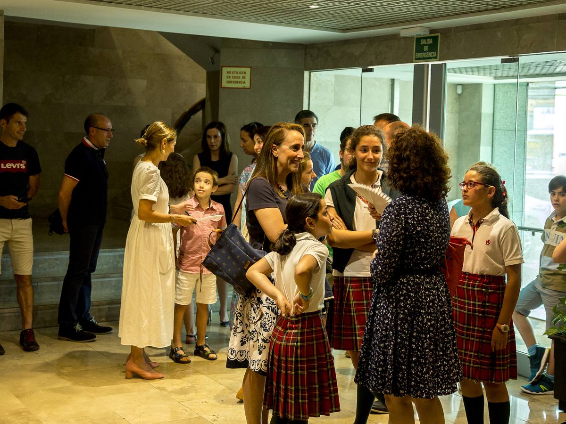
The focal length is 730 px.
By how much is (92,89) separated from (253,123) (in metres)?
5.30

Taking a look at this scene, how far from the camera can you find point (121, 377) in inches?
208

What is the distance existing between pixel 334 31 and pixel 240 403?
3.43m

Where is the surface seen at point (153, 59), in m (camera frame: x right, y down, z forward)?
(-1.98, -2.34, 11.32)

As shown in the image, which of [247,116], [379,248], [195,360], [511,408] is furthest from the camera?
[247,116]

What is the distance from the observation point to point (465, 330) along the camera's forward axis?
3743 mm

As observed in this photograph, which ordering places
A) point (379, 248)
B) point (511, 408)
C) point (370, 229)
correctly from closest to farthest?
point (379, 248), point (370, 229), point (511, 408)

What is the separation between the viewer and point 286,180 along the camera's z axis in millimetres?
3683

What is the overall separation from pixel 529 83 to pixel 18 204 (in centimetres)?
403

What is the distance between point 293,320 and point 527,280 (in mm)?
2849

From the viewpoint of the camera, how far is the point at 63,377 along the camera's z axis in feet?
17.2

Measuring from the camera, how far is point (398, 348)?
3.11 m

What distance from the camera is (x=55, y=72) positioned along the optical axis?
1077cm

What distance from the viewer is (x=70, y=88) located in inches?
428

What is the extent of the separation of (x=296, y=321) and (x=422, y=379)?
59cm

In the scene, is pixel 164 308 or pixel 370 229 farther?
pixel 164 308

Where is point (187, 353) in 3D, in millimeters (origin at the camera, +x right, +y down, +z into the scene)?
(-772, 1143, 5964)

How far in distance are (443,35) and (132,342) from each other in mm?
3368

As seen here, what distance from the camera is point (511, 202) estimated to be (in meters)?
5.56

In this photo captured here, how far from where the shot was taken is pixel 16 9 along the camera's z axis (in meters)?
6.13

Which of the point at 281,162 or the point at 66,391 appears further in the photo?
the point at 66,391

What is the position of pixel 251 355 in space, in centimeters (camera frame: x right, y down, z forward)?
(-15, 70, 356)

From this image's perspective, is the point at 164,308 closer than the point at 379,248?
No
